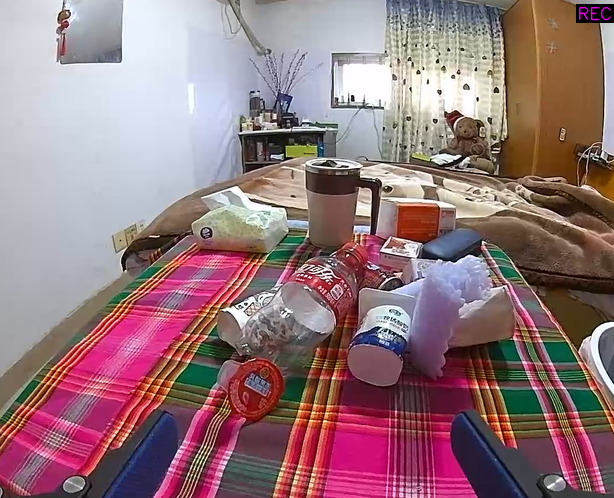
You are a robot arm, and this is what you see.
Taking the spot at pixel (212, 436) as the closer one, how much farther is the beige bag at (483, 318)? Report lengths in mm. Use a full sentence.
Relative to the spot at pixel (212, 436), the beige bag at (483, 318) is further back by 59 mm.

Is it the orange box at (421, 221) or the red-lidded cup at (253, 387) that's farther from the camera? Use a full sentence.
As for the orange box at (421, 221) and the red-lidded cup at (253, 387), the farther away is the orange box.

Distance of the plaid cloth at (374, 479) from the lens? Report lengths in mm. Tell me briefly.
The depth of the plaid cloth at (374, 479) is 168 mm.

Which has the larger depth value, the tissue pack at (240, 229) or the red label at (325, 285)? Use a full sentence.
As for the tissue pack at (240, 229) and the red label at (325, 285), the farther away is the tissue pack.

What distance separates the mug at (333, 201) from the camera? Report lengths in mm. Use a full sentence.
The camera is separated from the mug at (333, 201) by 503 mm.

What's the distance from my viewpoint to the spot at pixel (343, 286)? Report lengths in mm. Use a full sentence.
As far as I can tell, the spot at pixel (343, 286) is 284 mm from the camera.

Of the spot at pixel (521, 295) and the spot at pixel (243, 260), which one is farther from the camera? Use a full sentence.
Ranking the spot at pixel (243, 260) and the spot at pixel (521, 295) by depth, the farther comes out as the spot at pixel (243, 260).

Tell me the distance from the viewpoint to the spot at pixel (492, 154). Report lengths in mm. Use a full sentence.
From the lens, the spot at pixel (492, 154) is about 2430 mm away.

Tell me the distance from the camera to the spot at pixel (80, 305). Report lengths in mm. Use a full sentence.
The z-distance from the camera to the spot at pixel (80, 305) is 1242 mm.

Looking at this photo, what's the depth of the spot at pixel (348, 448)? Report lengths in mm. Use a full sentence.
The distance from the camera to the spot at pixel (348, 448) comes out to 192 mm.

